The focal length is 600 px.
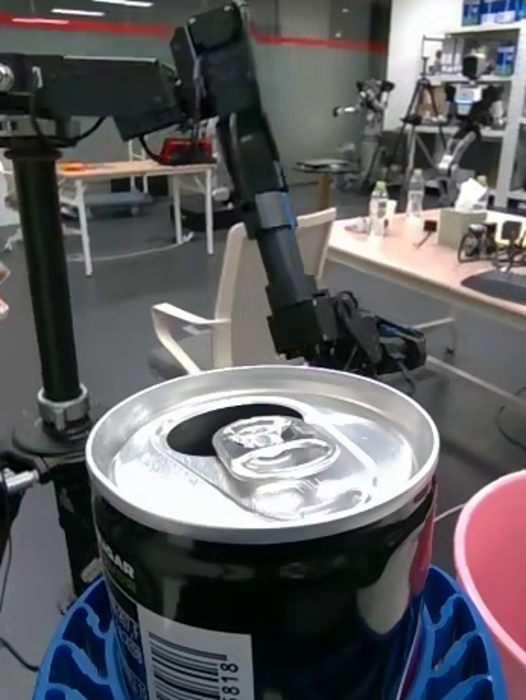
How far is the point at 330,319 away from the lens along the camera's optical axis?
45.9cm

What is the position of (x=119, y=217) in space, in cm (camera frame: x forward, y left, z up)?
(634.2, 150.1, 137.9)

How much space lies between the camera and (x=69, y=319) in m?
0.519

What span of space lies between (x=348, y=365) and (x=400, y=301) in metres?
3.490

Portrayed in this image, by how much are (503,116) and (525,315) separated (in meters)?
6.112

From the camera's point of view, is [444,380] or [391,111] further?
[391,111]

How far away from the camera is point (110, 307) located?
3823 mm

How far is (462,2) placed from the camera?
6.804 metres

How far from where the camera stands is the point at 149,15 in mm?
6660

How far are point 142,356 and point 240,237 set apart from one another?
1594 millimetres

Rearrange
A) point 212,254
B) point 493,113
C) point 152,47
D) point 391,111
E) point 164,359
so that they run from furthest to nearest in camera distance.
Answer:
point 391,111, point 152,47, point 493,113, point 212,254, point 164,359

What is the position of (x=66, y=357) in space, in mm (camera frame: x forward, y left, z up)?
(520, 170, -7)

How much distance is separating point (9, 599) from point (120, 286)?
287.8 cm

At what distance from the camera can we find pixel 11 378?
294.8 cm

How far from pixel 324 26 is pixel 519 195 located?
3.132 meters

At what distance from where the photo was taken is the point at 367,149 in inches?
300.42

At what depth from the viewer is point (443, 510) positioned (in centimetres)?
195.5

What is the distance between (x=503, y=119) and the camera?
6.683 metres

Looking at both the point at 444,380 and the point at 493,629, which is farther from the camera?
the point at 444,380

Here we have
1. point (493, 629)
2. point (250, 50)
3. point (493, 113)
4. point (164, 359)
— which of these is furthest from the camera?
point (493, 113)

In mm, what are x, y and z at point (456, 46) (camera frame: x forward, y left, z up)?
(6939, -2237, 3504)

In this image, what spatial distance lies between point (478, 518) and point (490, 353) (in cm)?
307.8
